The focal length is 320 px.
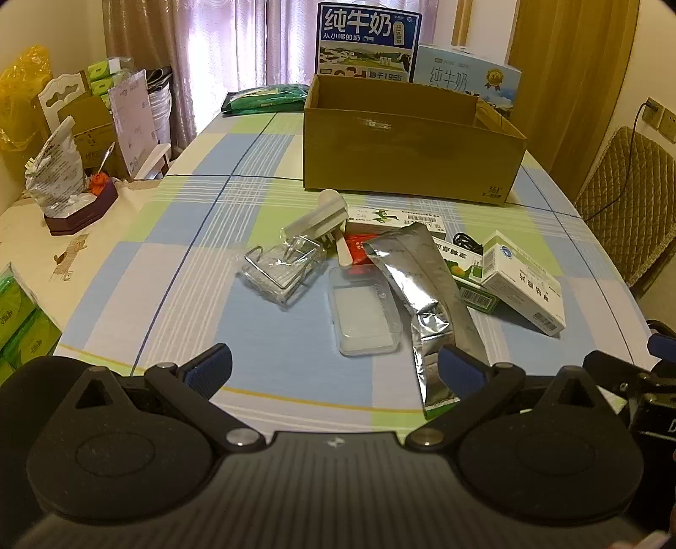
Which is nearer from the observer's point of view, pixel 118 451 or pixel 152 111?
pixel 118 451

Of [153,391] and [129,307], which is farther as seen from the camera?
[129,307]

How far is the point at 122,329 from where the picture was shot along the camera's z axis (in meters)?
0.268

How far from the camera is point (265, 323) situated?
11.56 inches

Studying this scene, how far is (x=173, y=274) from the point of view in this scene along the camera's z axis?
326mm

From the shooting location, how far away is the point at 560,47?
0.572m

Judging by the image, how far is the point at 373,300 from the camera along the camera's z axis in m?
0.317

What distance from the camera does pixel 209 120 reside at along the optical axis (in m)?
1.531

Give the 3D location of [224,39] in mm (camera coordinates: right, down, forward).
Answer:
(-564, -1170, 1209)

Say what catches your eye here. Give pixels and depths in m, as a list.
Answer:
- cardboard box [412, 139]: 0.394 m

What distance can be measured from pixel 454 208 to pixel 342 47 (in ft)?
1.459

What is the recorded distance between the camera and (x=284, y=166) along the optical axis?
1.665ft

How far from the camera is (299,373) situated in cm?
26.1

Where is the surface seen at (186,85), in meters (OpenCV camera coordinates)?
(-0.801, -0.993, 1.335)

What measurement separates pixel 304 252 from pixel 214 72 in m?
1.558

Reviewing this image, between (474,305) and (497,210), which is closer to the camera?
(474,305)

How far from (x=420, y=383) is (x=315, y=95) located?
1.479 feet

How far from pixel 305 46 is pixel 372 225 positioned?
4.673 ft
